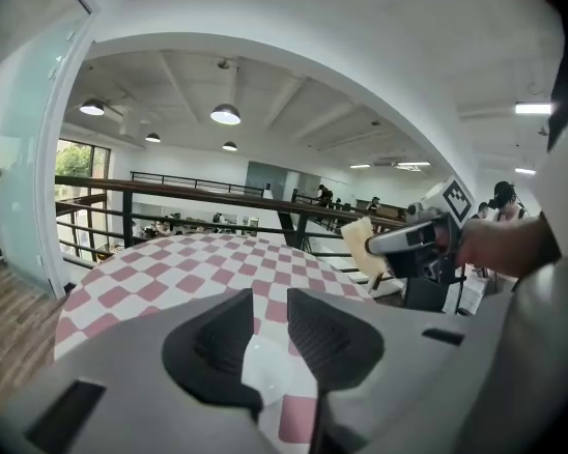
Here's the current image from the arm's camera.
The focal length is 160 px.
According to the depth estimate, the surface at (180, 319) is 61 mm from the camera.
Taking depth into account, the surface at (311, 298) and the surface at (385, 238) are 171 mm apart.
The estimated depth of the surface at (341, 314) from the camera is 70 mm.
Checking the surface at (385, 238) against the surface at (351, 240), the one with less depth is the surface at (385, 238).
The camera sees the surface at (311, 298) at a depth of 95 mm.
